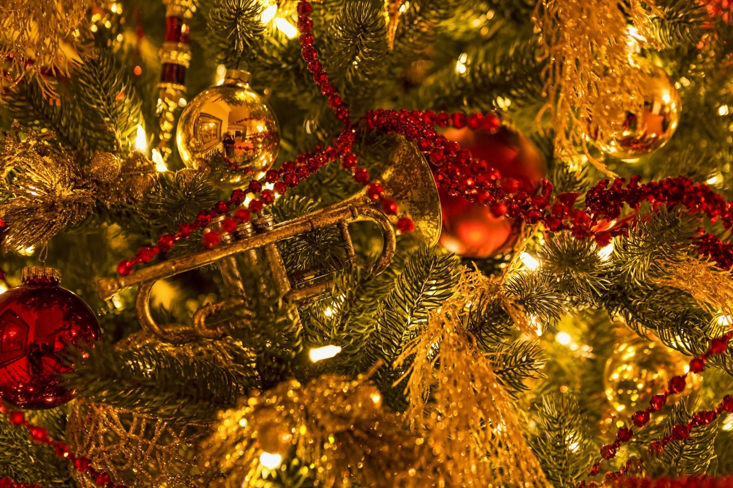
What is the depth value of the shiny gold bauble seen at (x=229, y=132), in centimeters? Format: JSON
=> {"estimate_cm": 43.5}
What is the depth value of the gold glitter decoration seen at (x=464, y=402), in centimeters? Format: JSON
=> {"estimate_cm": 37.4}
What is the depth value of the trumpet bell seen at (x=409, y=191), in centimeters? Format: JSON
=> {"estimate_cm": 45.6}
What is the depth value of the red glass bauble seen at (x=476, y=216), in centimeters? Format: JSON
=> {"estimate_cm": 47.7}
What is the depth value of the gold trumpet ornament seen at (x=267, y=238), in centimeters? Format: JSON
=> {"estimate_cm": 41.0}
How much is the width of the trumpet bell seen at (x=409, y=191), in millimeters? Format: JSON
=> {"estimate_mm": 62}
